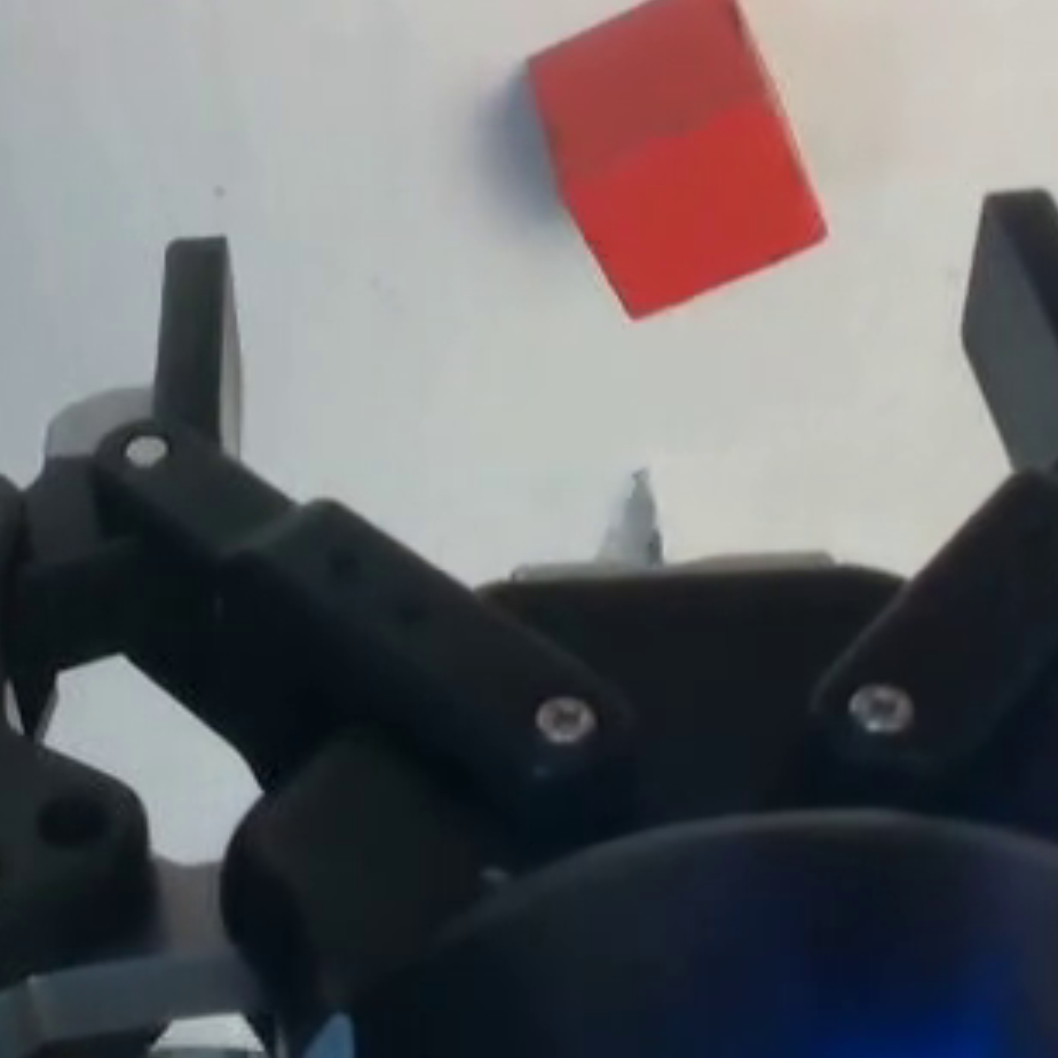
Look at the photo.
Q1. To pick up the red block, how wide is it across?
A1. Maybe 5.1 cm.

